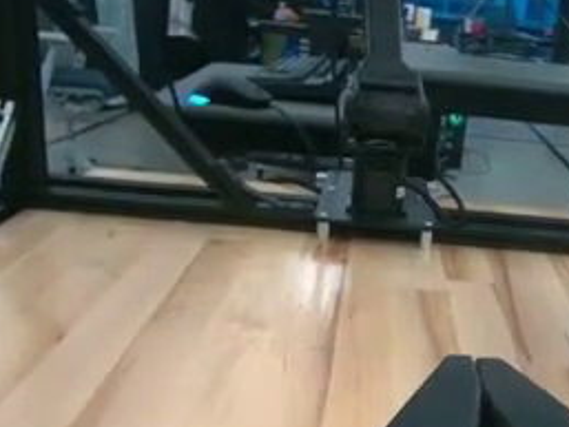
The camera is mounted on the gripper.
Say the depth of pixel 510,419. -> It's 7.8 cm away.
Need depth of pixel 373,23 from the camera. -> I'd say 74.6 cm.
Work out how far pixel 477,386 is from the camera's viewpoint. -> 8.8 cm or so.
Which is further off, pixel 14,335 or pixel 182,111? -> It would be pixel 182,111.
Can you tell how far pixel 308,308 is from the camera? -> 57.9 cm from the camera.
